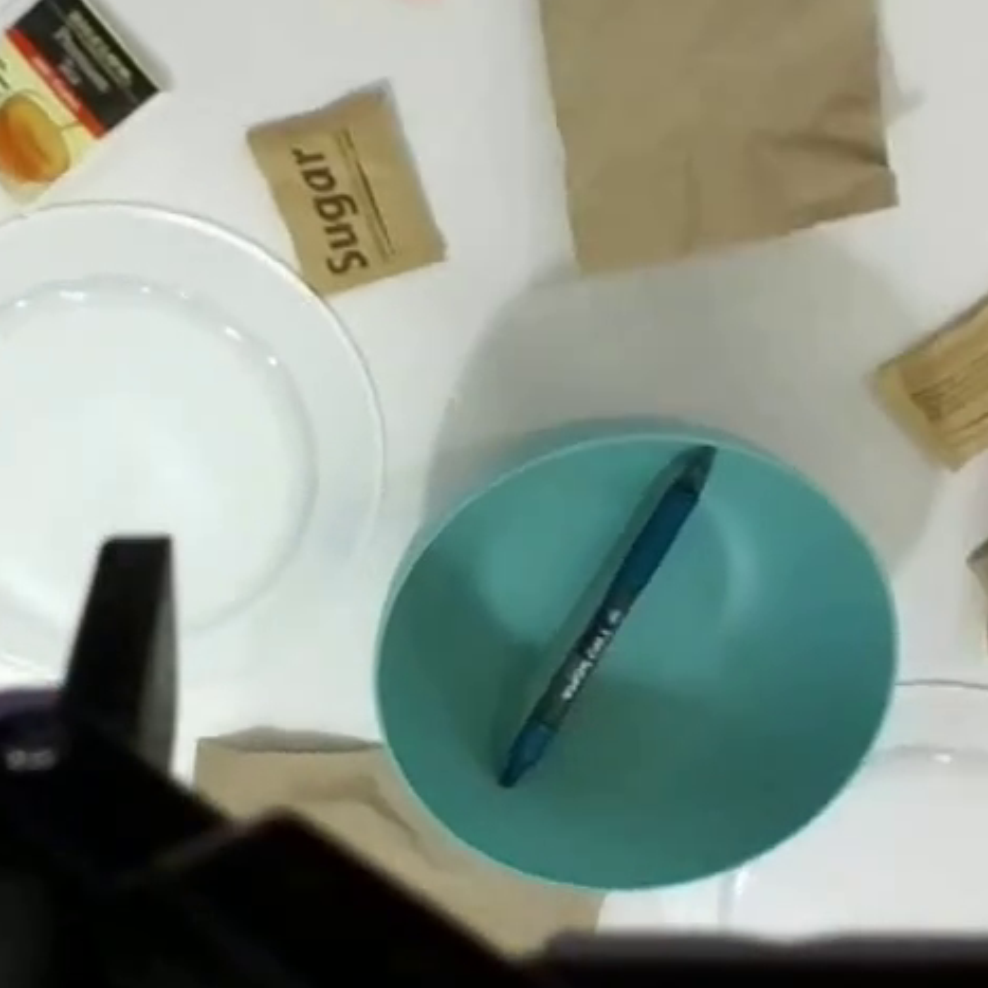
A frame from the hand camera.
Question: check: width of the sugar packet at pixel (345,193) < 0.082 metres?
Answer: Yep.

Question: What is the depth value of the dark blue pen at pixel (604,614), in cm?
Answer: The dark blue pen at pixel (604,614) sits about 53.6 centimetres away.

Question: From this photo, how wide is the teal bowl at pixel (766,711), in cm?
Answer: It measures about 16.7 centimetres.

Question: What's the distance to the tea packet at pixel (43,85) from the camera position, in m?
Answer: Close to 0.501 metres.

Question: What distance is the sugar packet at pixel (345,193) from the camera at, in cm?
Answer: Close to 51.1 centimetres.

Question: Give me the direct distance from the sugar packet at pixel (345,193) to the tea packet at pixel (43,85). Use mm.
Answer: Roughly 104 millimetres.

